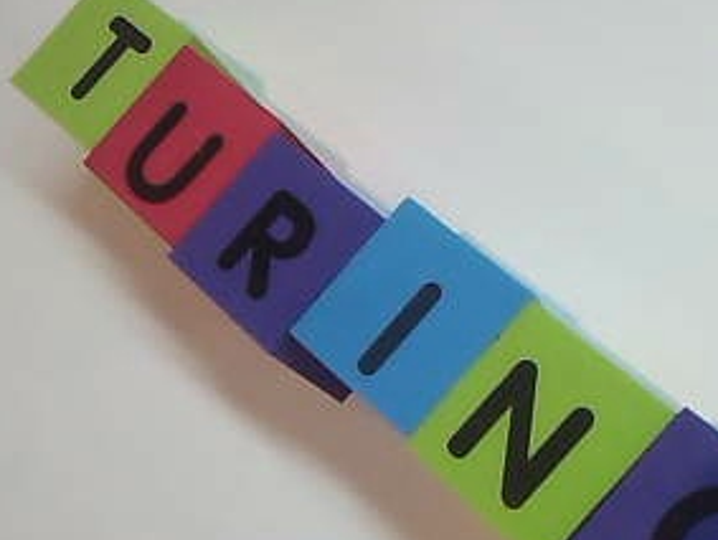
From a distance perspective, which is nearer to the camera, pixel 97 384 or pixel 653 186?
pixel 653 186

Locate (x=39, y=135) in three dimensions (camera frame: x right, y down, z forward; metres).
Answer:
(-0.124, -0.052, 0.463)

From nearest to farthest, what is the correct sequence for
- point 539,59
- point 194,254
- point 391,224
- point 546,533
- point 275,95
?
point 546,533, point 391,224, point 194,254, point 539,59, point 275,95

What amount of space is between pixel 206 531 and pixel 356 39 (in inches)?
7.06

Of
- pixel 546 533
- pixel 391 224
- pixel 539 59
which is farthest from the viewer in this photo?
pixel 539 59

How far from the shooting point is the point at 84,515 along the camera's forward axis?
38.8 centimetres

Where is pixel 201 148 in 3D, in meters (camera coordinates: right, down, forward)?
(-0.048, -0.037, 0.360)

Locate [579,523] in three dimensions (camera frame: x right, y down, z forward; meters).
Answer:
(0.052, 0.060, 0.269)

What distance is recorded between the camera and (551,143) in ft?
1.21

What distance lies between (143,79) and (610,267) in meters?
0.16

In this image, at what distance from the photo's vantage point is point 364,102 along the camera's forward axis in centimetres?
40.5

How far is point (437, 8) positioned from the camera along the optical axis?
1.338ft

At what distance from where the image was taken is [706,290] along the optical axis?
33.0 centimetres

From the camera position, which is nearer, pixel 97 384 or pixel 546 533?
pixel 546 533

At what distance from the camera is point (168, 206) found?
14.04 inches

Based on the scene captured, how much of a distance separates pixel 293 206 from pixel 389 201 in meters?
0.06

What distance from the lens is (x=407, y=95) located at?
15.72 inches

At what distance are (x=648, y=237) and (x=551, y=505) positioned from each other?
0.347 feet

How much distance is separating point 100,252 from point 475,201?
0.472ft

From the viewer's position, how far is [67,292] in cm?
42.8

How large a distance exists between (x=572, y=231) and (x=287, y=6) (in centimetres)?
15.0

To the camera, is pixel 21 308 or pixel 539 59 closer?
pixel 539 59

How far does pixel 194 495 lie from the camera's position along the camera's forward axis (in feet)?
1.23
